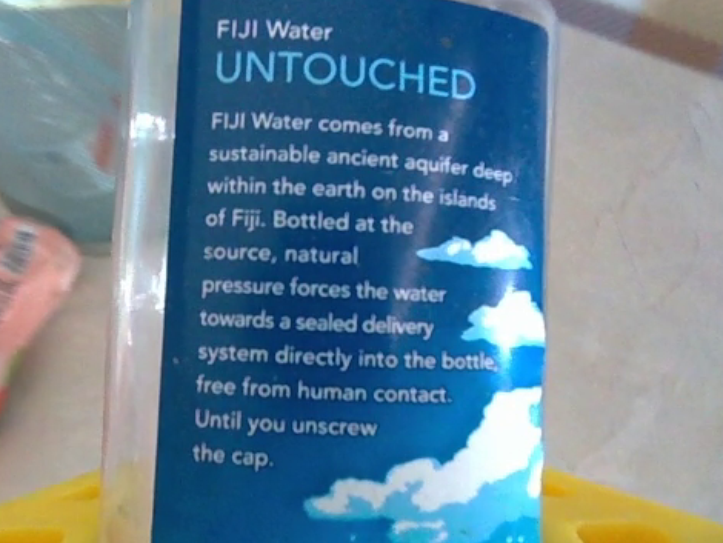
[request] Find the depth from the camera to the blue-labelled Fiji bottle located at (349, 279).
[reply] The depth is 57 mm.
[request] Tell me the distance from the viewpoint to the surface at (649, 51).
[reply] 645 mm, roughly.
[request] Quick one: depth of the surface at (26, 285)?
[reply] Depth: 361 mm.
